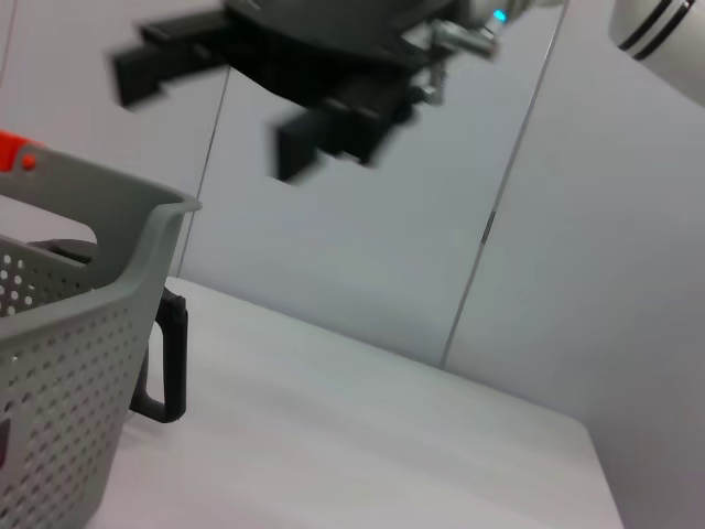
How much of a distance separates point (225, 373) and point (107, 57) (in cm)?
48.9

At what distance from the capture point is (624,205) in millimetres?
796

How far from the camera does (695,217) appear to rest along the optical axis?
779mm

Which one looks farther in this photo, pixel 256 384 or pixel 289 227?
pixel 289 227

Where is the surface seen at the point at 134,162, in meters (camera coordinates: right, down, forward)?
(-0.284, -0.144, 0.907)

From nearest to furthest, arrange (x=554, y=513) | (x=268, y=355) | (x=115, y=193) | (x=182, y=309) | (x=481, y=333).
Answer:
(x=115, y=193), (x=182, y=309), (x=554, y=513), (x=268, y=355), (x=481, y=333)

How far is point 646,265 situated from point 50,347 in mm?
712

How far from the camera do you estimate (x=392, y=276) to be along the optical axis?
87.0 cm

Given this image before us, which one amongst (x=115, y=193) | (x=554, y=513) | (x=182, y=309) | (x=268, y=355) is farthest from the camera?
(x=268, y=355)

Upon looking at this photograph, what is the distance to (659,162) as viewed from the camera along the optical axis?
30.78 inches

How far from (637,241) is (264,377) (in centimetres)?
46.6

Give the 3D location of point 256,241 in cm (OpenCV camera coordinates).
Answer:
(-12.2, -3.7, 90.7)

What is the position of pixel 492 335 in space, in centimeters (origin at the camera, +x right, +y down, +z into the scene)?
(18.6, 8.4, 85.2)

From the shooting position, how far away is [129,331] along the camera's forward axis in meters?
0.33

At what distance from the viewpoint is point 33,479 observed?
284 millimetres

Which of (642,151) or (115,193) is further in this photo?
(642,151)

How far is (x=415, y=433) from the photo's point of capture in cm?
63.6

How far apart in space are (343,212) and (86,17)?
410 millimetres

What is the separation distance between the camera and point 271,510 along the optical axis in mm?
446

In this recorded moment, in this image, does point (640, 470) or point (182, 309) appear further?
point (640, 470)

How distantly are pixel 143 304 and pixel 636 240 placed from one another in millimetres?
641

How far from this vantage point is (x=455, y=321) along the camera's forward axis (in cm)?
86.2

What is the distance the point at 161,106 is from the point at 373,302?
38.0cm
